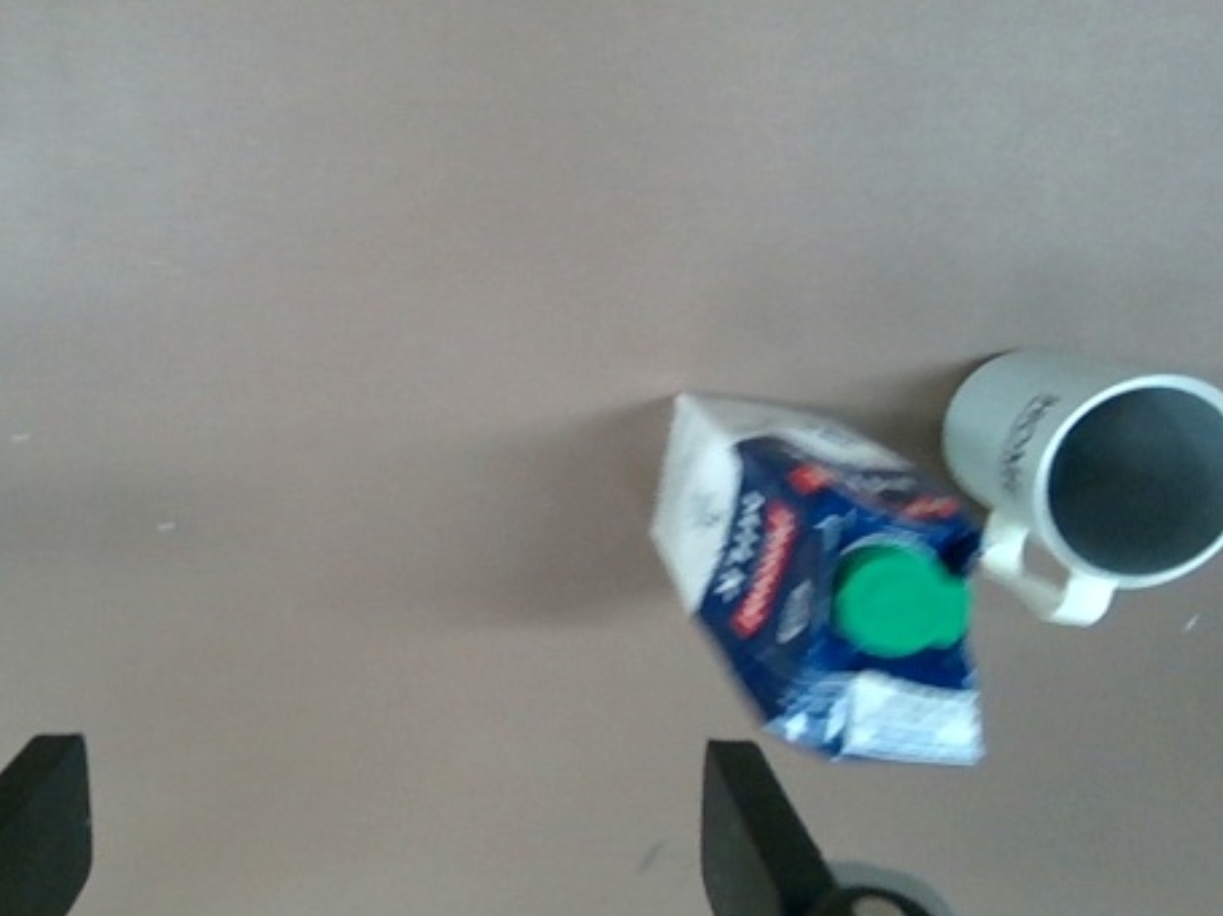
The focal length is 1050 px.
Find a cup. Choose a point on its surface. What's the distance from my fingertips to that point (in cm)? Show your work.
Where the fingertips would meet: pixel (395, 802), depth ≈ 16.4 cm
Cup: pixel (1113, 464), depth ≈ 46.8 cm
Forward = object depth - fingertip depth = 46.8 - 16.4 = 30.4 cm
Right of the fingertips ≈ 30.5 cm
Down from the fingertips ≈ -3.6 cm
Distance = √(forward² + right² + down²) = √(30.4² + 30.5² + (-3.6)²) = 43.2 cm
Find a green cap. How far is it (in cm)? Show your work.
Location: (898, 596)
Opposite edges: (833, 600), (968, 600)
Size in the image = 968 - 833 = 135 px
True size ≈ 3.7 cm
Distance from the camera = focal length × true size / size in the image = 1050 × 3.7 / 135 = 28.8 cm
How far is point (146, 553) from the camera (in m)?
0.523
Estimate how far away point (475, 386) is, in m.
0.500
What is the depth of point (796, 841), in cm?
12.0
